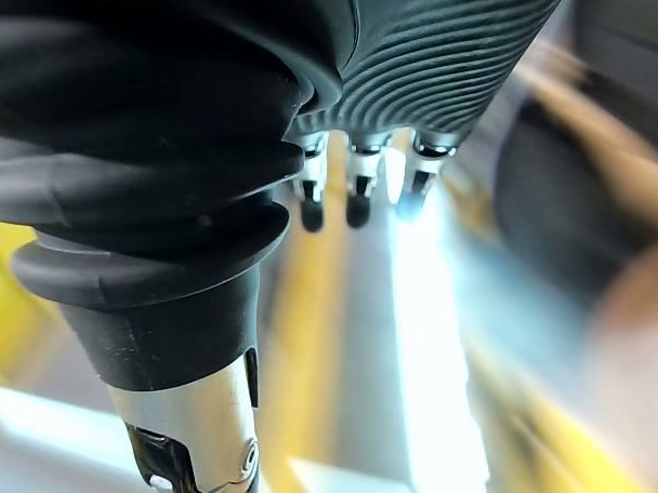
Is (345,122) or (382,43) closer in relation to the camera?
(382,43)

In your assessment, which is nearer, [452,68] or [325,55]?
[325,55]

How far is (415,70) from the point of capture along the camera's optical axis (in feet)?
0.292

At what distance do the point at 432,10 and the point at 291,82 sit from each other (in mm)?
31

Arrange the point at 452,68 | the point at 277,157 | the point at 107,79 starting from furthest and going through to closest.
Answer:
the point at 452,68, the point at 277,157, the point at 107,79

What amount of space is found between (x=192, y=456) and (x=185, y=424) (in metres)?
0.012

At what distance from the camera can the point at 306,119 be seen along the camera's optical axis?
109mm

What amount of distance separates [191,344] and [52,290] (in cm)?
2.8

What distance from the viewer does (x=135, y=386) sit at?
70mm

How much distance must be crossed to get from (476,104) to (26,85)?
11.4 centimetres

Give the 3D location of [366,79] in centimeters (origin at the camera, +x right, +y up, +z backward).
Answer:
(1.0, 4.4, -8.9)

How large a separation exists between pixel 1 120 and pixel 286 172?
0.043m

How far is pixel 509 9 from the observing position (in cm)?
7.0

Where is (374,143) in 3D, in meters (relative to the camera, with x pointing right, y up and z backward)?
(0.021, 0.047, -0.152)

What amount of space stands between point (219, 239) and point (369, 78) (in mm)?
59

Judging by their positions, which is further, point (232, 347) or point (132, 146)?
point (232, 347)

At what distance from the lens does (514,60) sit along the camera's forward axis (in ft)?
0.300

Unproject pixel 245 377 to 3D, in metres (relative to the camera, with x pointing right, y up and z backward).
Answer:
(-0.023, -0.036, -0.088)

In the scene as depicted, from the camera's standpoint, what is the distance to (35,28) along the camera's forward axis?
0.118ft

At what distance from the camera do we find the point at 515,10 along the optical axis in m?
0.070

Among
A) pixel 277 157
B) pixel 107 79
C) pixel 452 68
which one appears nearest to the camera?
pixel 107 79

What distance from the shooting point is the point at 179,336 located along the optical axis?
0.070 meters

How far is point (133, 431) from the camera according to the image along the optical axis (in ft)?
0.253
